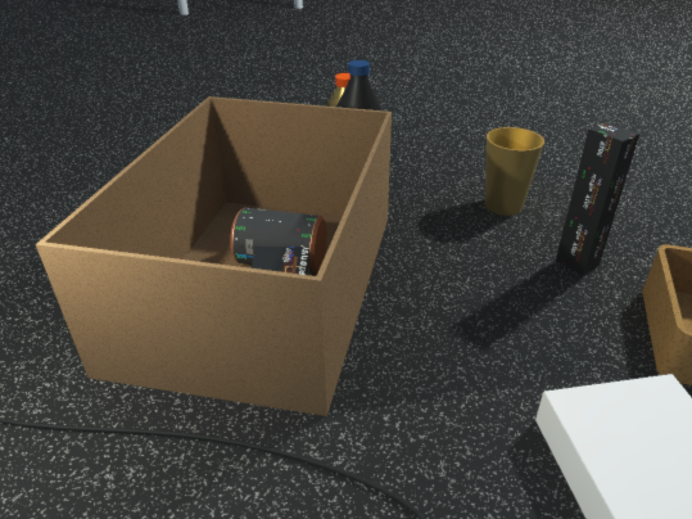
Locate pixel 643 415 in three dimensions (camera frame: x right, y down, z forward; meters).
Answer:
(0.272, 0.142, 0.516)

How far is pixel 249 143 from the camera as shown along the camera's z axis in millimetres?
849

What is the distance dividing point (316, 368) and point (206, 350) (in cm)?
10.9

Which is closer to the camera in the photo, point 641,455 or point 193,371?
point 641,455

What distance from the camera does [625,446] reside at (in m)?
0.490

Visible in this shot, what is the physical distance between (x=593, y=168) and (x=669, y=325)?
0.204 meters

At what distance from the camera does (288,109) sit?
806mm

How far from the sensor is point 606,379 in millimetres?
609

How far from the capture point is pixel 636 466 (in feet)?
1.551

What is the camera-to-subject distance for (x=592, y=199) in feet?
2.315

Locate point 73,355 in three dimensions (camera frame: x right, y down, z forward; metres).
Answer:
(-0.301, 0.106, 0.652)

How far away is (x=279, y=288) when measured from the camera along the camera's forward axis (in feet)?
1.615

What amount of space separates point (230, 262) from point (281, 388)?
268 millimetres

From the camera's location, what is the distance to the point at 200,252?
31.77 inches

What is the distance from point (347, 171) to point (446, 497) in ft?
1.591

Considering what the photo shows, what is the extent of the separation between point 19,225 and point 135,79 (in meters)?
0.653

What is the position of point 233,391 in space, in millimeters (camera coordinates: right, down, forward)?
(-113, 132, 585)

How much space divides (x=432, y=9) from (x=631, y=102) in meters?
0.941

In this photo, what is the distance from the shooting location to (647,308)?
2.277 feet
